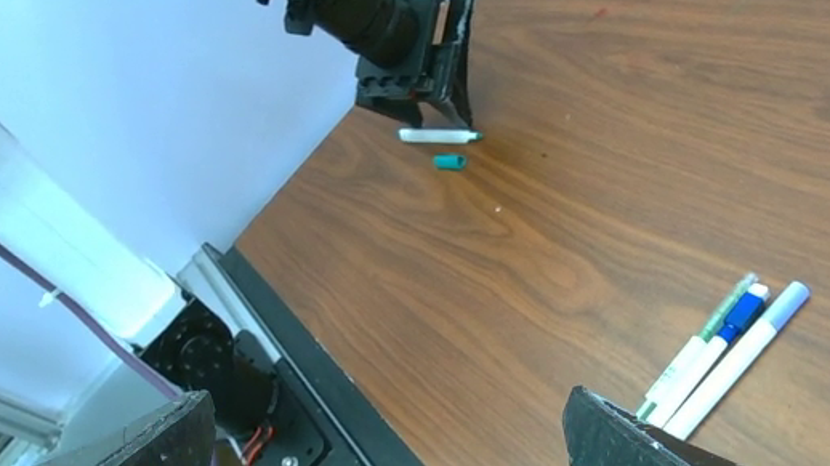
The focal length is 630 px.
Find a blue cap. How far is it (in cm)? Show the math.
Position in the image: (793, 295)
Endpoints: (769, 323), (804, 285)
Span in pixels = sqrt((804 - 769)^2 + (323 - 285)^2) = 52 px
True span ≈ 3.0 cm
Depth = focal length * true span / span in pixels = 630 * 3.0 / 52 = 36.3 cm
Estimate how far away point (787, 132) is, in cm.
42.2
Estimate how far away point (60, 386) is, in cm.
78.9
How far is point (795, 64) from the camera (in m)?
0.443
